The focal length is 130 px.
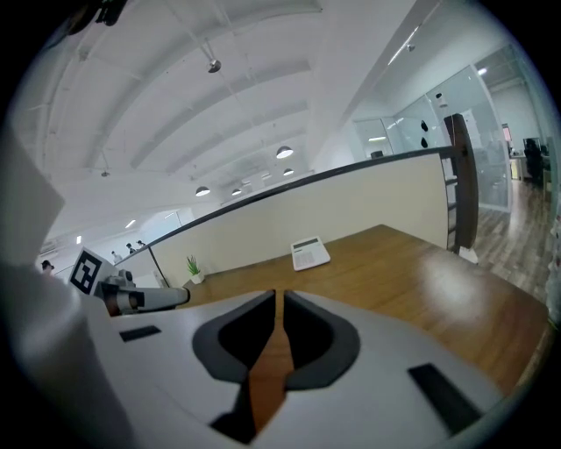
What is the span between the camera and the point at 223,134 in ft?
9.966

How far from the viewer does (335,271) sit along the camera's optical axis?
33.5 centimetres

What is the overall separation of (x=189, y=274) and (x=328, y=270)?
0.710m

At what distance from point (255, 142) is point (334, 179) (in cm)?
418.2

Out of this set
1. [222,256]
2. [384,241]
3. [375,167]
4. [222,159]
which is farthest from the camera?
[222,159]

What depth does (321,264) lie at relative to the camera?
1.288ft

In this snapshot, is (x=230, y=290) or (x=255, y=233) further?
(x=255, y=233)

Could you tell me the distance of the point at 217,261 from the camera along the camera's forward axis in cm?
58.6

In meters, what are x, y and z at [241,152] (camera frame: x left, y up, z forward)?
(1.330, 2.360, 3.989)

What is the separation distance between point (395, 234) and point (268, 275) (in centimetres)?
46.6

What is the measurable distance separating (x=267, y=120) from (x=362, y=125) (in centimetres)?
244.4

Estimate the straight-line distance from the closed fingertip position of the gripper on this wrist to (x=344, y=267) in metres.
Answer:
0.302

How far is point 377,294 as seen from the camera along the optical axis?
0.692 ft

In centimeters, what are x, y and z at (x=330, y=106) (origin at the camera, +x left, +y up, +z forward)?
(-99.2, 234.8, 205.8)

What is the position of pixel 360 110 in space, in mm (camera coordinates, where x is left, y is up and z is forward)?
(-1782, 2530, 2177)

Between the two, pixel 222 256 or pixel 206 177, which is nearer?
pixel 222 256

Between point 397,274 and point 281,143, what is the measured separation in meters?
4.905

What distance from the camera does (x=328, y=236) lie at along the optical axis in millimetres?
523

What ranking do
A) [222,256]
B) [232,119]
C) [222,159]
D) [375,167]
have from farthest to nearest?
1. [222,159]
2. [232,119]
3. [222,256]
4. [375,167]

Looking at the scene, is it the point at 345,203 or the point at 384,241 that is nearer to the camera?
the point at 384,241

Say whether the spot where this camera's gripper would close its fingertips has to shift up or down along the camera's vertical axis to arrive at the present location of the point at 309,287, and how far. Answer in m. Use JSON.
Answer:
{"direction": "down", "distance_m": 0.109}

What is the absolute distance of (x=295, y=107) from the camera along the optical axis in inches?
111.04

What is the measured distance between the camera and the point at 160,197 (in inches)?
140.52

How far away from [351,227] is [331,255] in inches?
6.77

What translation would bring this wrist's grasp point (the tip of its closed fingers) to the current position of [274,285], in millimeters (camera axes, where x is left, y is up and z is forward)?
(13, -129, 259)

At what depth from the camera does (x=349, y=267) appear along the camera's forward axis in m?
0.329

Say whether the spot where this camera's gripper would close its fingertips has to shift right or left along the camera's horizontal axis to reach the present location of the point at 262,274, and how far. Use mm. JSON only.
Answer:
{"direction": "left", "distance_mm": 60}
